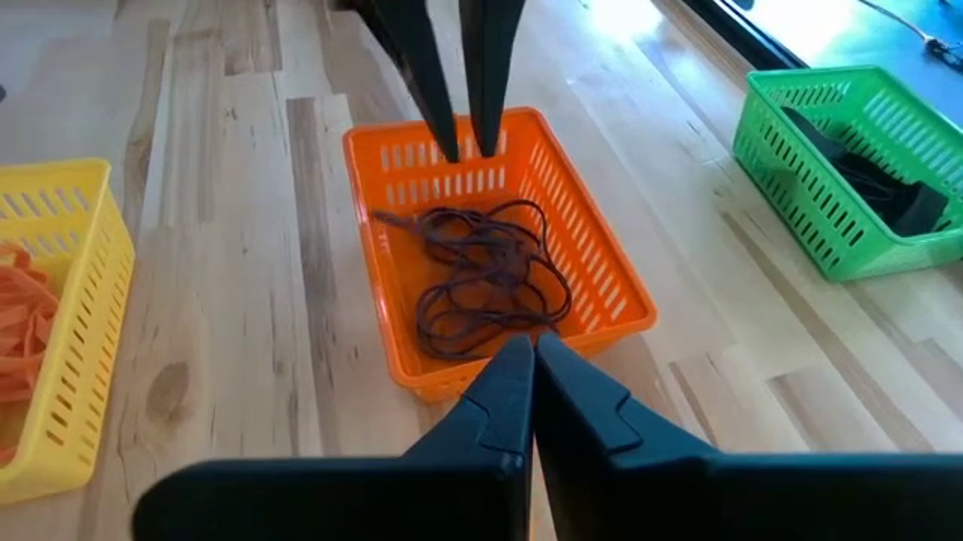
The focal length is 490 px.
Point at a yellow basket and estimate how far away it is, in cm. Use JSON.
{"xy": [62, 220], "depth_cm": 24.4}
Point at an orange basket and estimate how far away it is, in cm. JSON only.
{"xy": [407, 181], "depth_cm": 28.7}
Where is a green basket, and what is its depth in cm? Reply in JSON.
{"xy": [858, 104], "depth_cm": 35.5}
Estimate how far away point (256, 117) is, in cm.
34.8
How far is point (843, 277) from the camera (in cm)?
29.2
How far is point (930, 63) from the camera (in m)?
2.214
